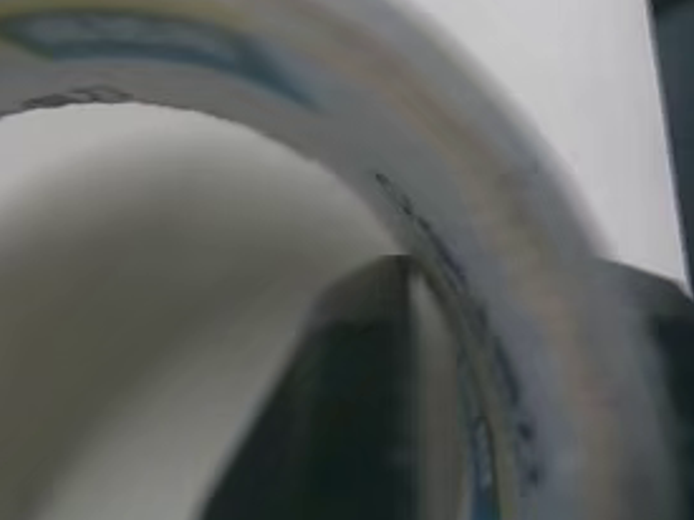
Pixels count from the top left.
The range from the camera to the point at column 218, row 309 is 0.115m.
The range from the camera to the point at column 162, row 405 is 0.113m.
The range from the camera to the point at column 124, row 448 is 0.112m.
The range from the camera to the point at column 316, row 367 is 0.070m.
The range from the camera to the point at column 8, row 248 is 0.117m.
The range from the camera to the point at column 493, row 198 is 0.069m.
